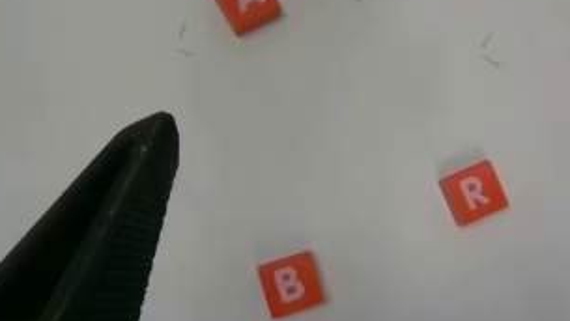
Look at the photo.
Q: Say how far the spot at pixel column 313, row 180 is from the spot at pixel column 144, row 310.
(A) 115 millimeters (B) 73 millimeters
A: A
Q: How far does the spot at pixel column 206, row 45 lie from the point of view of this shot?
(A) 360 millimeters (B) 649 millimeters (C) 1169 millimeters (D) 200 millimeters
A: A
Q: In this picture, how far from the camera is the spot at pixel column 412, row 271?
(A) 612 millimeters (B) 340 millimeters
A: B
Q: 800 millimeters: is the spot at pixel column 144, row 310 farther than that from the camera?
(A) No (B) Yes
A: A
